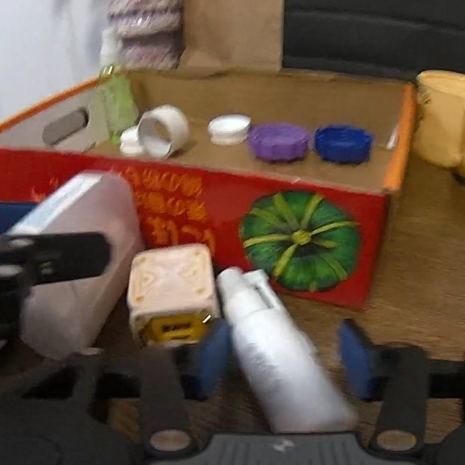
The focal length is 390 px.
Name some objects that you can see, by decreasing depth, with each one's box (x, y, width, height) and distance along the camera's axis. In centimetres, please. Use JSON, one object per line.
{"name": "clear glass bottle", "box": [99, 29, 39, 116], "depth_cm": 36.9}
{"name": "white tape roll", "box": [137, 105, 52, 54], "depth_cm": 33.3}
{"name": "blue bottle cap", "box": [314, 125, 60, 39], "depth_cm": 33.2}
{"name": "purple bottle cap", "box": [248, 123, 61, 39], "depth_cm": 32.7}
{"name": "beige cube", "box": [128, 244, 92, 101], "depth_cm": 16.2}
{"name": "white plastic bottle", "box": [217, 268, 141, 165], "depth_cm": 14.0}

